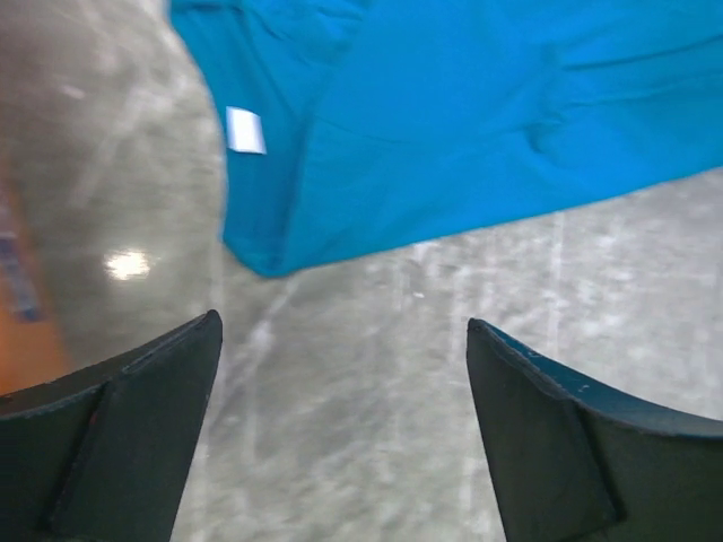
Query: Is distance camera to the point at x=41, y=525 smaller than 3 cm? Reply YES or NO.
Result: NO
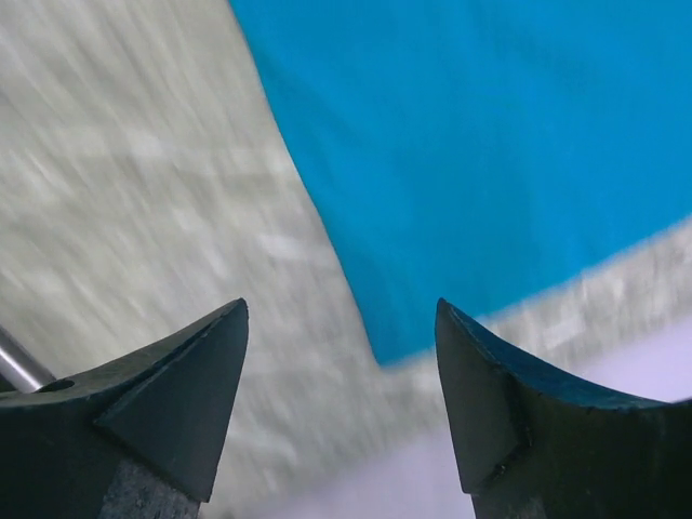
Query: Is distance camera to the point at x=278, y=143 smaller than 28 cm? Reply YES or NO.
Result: YES
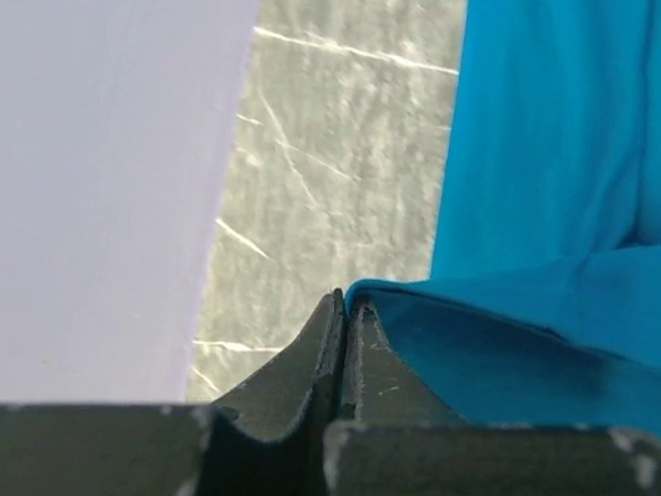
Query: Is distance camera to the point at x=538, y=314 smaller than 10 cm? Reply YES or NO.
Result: NO
